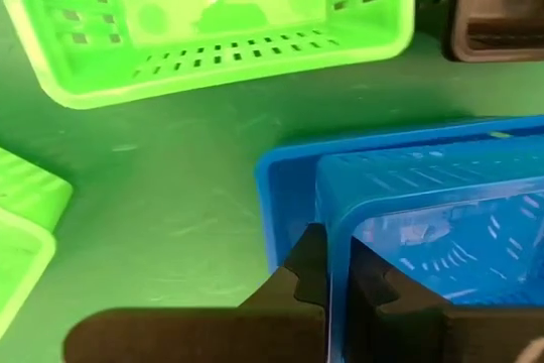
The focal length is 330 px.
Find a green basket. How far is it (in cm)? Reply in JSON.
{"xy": [118, 50], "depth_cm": 13.0}
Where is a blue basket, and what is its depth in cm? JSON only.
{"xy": [286, 169], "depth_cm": 17.2}
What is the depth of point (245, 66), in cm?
10.1
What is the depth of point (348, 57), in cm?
10.5
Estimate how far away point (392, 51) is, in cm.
10.4
